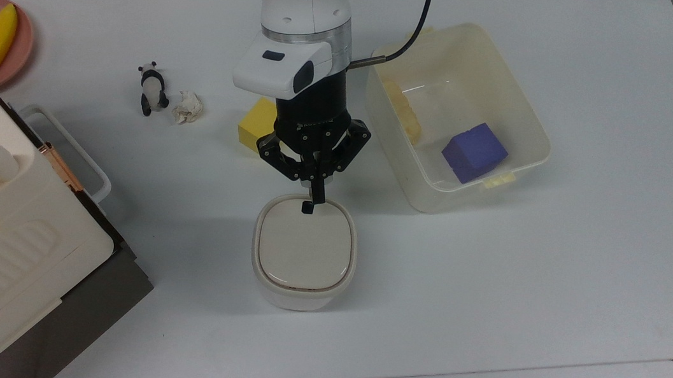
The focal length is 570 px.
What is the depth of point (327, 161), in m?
0.630
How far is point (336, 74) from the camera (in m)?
0.571
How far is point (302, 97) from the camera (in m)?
0.557
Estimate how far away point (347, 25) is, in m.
0.530
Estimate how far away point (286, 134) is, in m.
0.608
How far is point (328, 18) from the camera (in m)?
0.510
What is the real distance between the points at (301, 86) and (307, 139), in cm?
10.4
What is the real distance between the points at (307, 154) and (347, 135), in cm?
5.1
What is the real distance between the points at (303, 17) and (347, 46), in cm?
6.2
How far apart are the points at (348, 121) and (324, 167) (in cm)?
6.2
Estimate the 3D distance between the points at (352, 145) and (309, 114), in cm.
8.6
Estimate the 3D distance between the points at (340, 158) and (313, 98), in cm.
10.6
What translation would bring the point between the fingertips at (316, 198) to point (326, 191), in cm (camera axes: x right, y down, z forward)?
1.0, -0.9, -1.2
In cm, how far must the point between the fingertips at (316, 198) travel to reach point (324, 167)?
5.7
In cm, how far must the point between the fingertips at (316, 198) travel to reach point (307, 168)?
5.8
